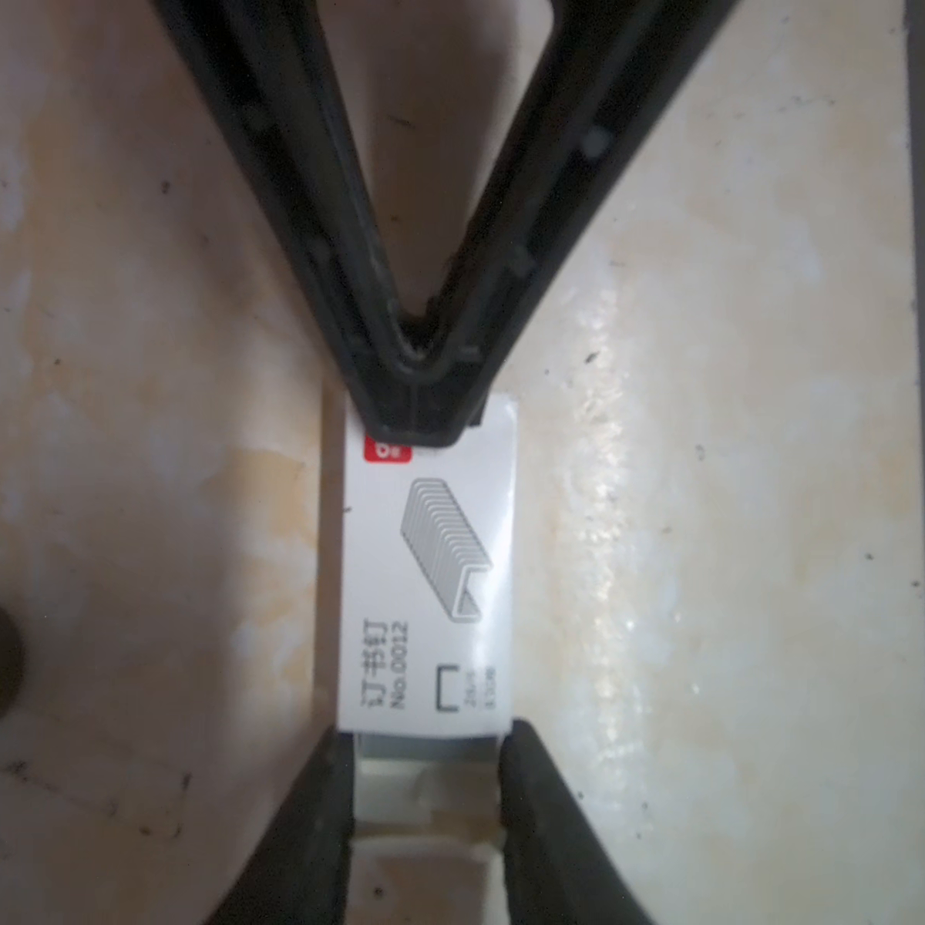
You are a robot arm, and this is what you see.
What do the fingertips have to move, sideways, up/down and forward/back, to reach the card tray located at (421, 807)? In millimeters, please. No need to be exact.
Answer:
0 millimetres to the left / 1 millimetre down / 8 millimetres back.
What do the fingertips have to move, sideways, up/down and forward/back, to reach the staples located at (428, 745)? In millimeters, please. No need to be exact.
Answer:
1 millimetre to the right / 6 millimetres up / 2 millimetres back.
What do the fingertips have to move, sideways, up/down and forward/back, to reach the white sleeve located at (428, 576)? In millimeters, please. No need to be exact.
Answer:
1 millimetre to the right / 31 millimetres up / 9 millimetres forward.
